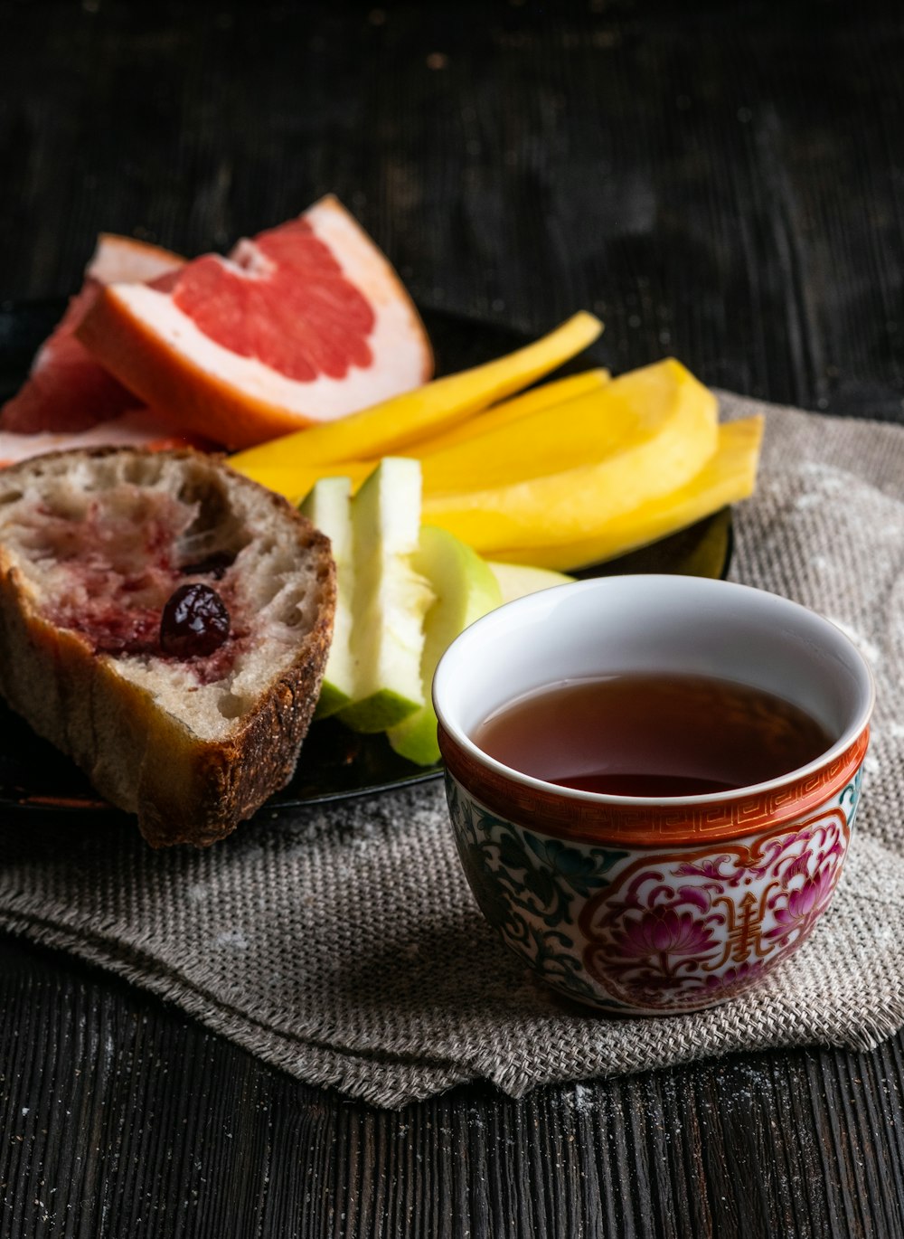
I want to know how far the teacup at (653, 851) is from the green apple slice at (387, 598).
approx 11.6 cm

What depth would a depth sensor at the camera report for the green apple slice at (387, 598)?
45.6 cm.

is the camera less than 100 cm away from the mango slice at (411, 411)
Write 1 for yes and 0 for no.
1

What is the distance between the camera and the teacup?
Maybe 35.8 cm.

